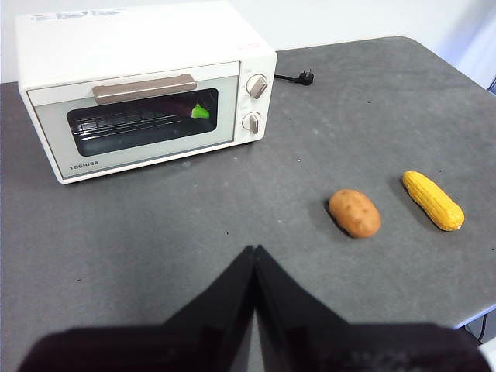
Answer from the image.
Seen from the camera, does reaching the potato from its left put the hand between the beige handle and the potato?

yes

To drag the potato toward the centre of the photo, which way should it be pulled, right or left?

left

